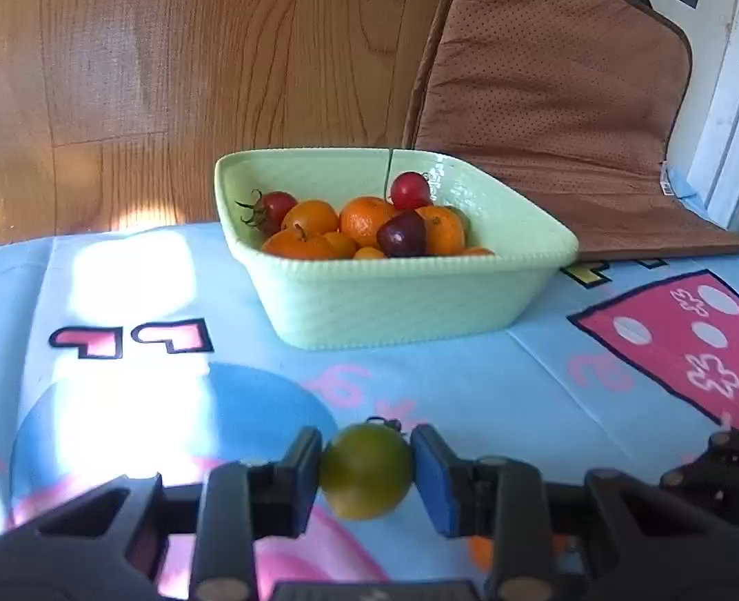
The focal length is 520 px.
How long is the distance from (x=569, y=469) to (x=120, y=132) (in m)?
0.352

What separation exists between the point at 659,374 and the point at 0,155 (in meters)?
0.454

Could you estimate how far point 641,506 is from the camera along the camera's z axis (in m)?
0.080

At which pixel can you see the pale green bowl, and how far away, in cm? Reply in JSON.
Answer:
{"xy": [402, 307], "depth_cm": 22.3}

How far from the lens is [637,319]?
294 mm

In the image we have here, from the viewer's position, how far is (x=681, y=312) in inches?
12.27

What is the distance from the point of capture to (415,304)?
0.224 m

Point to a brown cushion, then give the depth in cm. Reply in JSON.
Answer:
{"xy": [554, 73], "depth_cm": 41.7}

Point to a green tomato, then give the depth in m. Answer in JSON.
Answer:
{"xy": [365, 469], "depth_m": 0.135}

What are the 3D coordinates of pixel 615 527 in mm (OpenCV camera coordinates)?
(40, 37, 71)

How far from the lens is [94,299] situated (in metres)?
0.243

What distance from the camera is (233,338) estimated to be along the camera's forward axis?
235mm

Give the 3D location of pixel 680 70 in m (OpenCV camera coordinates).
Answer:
(0.373, -0.281, 0.490)

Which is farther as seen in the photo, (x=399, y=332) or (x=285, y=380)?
(x=399, y=332)

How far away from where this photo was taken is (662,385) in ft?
0.788

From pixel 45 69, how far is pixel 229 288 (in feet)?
0.689

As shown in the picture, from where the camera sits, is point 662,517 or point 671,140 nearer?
point 662,517

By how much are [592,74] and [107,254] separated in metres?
0.451

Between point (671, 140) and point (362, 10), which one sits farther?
point (671, 140)

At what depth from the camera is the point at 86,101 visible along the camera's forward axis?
0.302 metres
